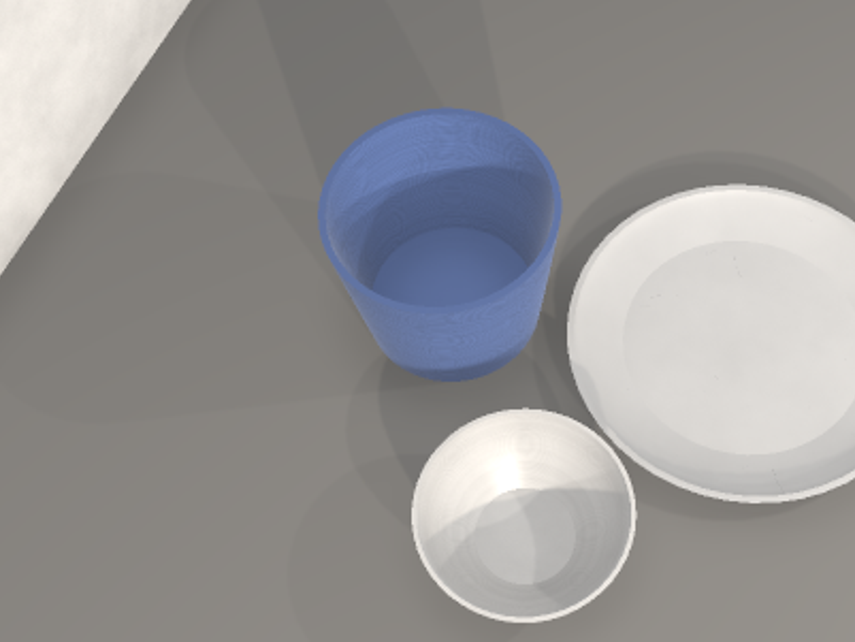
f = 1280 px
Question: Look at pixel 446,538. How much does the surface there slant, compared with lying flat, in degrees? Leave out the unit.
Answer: 48

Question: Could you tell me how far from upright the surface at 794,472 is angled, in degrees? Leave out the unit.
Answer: 71

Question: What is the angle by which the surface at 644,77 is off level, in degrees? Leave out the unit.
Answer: 0

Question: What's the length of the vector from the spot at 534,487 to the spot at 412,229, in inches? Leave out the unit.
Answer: 8.3

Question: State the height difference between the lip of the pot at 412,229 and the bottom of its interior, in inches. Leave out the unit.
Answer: 4.6

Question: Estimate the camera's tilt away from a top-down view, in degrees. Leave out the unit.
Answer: 29

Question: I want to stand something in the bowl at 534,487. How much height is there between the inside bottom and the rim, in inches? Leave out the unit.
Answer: 1.8

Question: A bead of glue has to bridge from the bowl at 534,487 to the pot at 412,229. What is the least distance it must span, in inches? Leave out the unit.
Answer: 1.8

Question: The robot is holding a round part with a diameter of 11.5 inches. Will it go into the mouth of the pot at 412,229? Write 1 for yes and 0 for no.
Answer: 0

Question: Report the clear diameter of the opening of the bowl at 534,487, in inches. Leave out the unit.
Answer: 5.1

